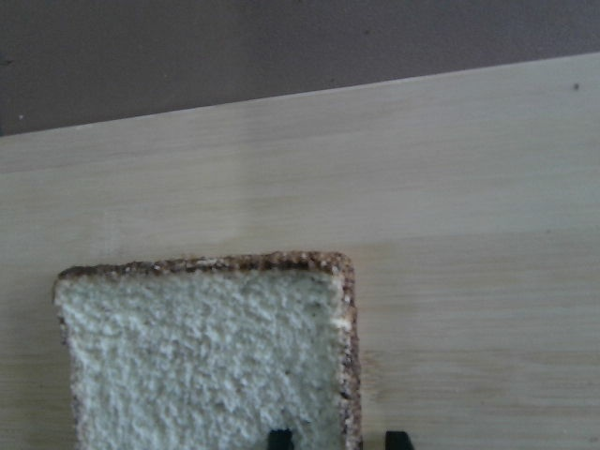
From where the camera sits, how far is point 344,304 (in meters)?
0.14

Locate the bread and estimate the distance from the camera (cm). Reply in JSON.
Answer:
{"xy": [197, 357], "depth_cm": 14.6}

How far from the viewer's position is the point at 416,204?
0.15 meters

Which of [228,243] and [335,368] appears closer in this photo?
[335,368]

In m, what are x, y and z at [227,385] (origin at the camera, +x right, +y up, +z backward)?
(-0.025, -0.054, -0.145)

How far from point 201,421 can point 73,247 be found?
0.09 meters

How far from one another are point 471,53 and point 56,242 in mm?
176

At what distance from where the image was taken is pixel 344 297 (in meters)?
0.14

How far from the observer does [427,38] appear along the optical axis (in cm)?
15.9

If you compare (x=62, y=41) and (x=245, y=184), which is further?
(x=62, y=41)

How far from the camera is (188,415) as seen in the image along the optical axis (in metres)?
0.15

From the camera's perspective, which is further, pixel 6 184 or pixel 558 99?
pixel 6 184

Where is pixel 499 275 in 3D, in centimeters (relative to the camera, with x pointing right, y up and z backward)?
(6.6, -1.7, -14.4)

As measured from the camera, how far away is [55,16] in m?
0.19

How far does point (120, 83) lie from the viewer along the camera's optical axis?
0.18m

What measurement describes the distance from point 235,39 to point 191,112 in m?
0.04

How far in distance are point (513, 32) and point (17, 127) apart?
0.21 metres

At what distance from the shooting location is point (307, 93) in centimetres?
15.7
